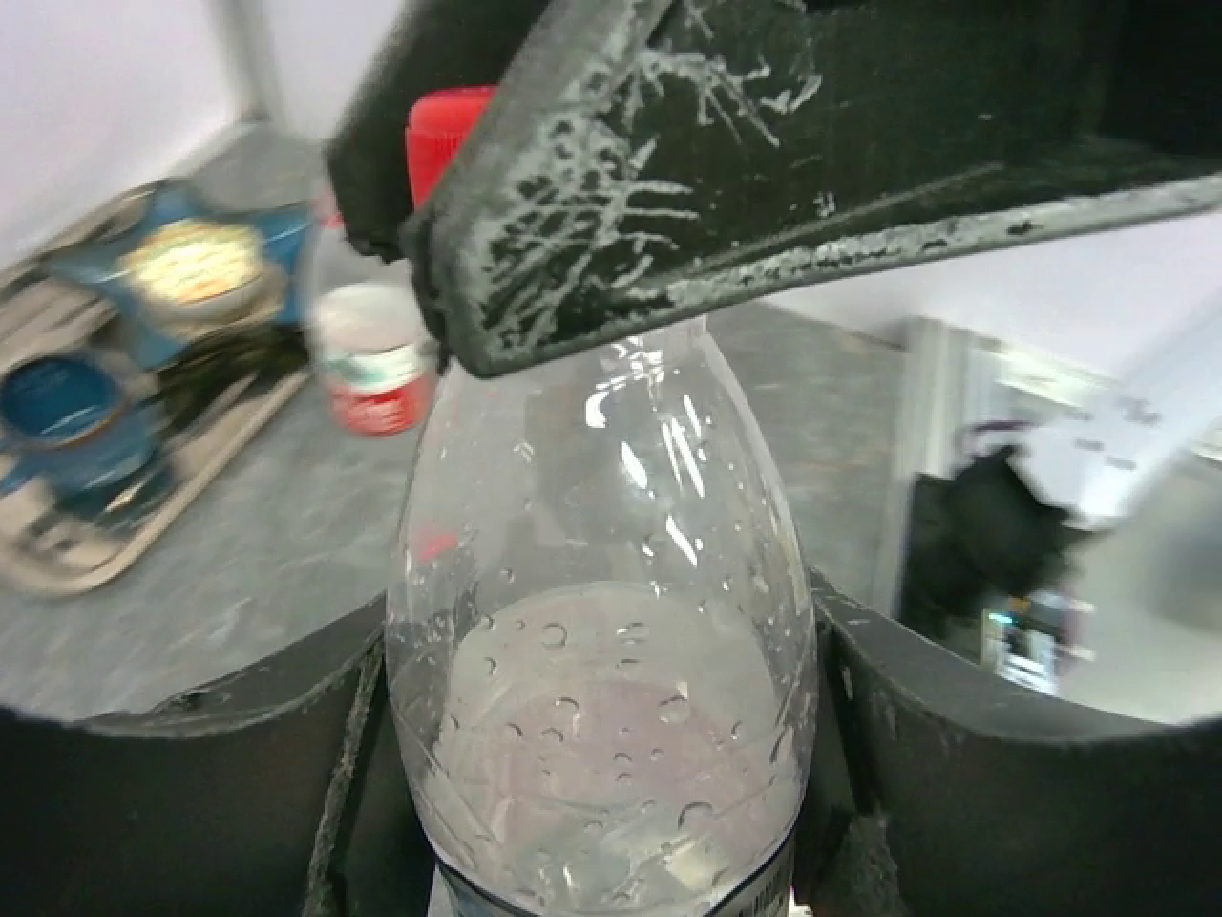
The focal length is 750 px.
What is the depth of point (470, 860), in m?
0.085
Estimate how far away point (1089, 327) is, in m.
0.702
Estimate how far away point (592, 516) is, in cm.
8.0
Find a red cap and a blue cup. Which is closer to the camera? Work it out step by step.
Red cap: pixel (443, 115), depth ≈ 6.2 cm
Blue cup: pixel (111, 444), depth ≈ 47.3 cm
Comparison: 6.2 < 47.3
Closer to the camera: red cap
